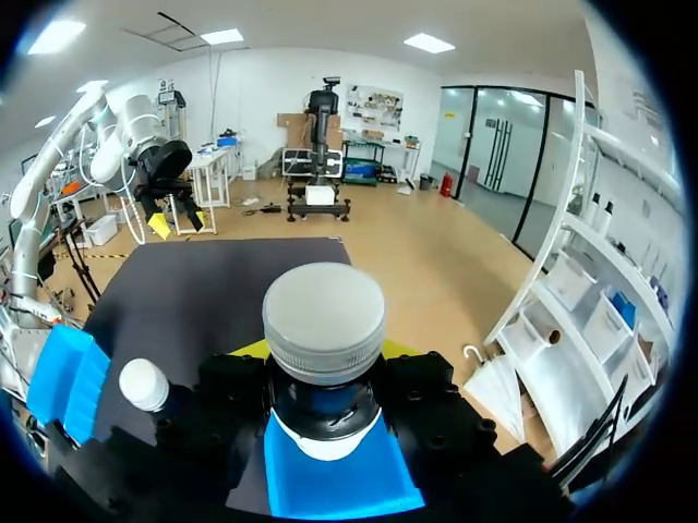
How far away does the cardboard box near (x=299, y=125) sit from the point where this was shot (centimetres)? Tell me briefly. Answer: 340.5 cm, roughly.
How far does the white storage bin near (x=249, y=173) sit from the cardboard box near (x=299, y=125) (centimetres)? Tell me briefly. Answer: It's about 118.9 cm.
